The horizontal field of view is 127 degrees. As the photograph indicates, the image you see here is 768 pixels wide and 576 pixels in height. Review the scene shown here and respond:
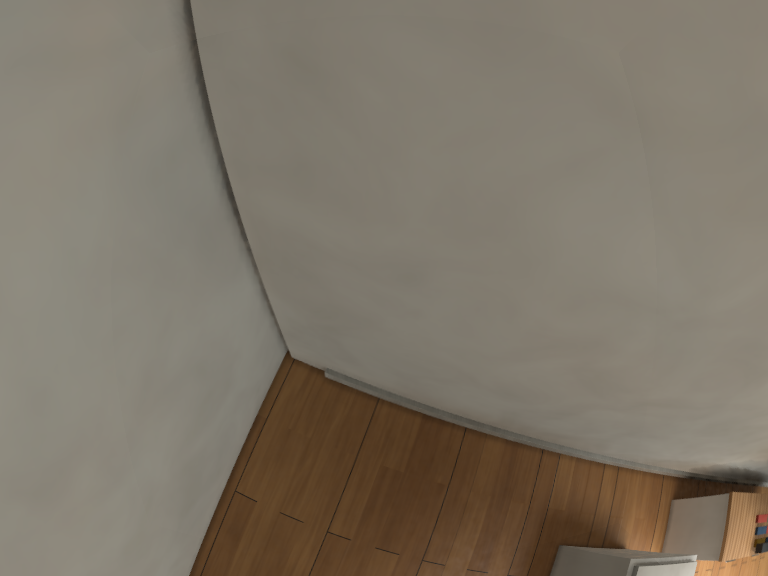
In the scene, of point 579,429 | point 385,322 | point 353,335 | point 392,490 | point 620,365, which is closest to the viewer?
point 620,365

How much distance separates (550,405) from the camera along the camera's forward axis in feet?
4.011

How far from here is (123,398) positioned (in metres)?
0.622

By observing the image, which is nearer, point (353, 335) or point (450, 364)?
point (450, 364)

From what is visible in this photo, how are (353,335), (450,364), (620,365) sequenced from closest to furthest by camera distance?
(620,365) < (450,364) < (353,335)

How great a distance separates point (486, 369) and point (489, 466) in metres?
0.949

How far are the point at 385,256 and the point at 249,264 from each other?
0.547m

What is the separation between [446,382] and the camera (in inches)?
53.51

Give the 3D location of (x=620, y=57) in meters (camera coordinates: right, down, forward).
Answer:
(0.280, -0.273, 0.280)

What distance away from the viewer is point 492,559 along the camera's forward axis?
4.673 ft

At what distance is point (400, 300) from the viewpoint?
93.3 cm

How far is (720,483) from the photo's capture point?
162.0 cm

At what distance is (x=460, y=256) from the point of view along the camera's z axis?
0.699m

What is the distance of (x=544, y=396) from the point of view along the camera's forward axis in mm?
1164

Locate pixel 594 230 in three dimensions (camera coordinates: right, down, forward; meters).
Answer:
(0.358, -0.098, 0.511)

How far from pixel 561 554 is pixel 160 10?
2636mm

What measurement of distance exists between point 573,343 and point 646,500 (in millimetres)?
2028

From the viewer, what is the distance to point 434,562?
1.406 metres

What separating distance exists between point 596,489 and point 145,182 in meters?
2.569

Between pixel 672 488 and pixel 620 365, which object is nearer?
pixel 620 365

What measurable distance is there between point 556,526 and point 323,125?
7.357ft

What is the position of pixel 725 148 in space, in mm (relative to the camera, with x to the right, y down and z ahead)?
(471, -192, 283)

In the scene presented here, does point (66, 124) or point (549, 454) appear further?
point (549, 454)
